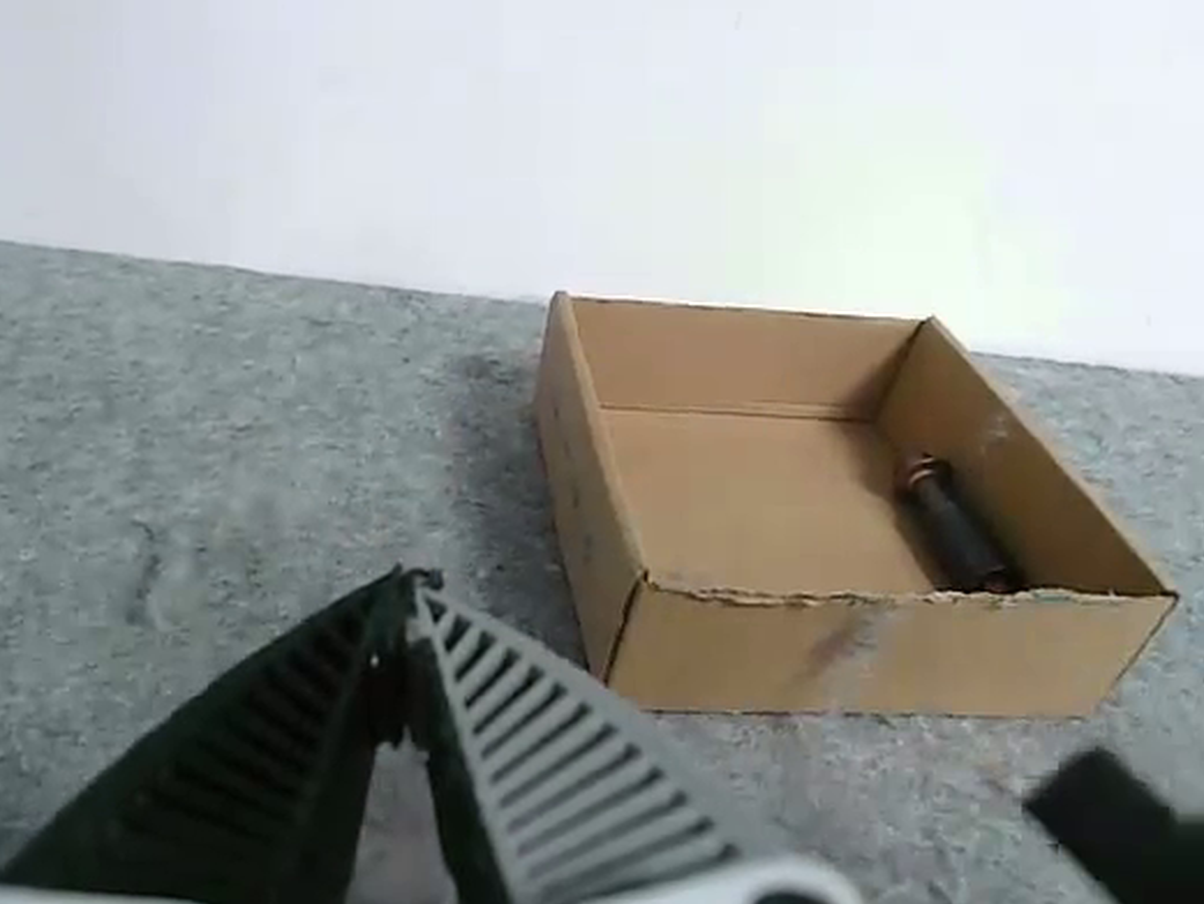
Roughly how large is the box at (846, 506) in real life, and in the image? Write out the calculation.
Actual size ≈ 16.1 cm
Endpoints: (553, 501), (1105, 511)
Apparent size = √((1105 - 553)² + (511 - 501)²) = 552 px
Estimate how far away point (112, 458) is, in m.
0.351
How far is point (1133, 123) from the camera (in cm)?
42.5
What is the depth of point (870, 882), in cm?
25.1
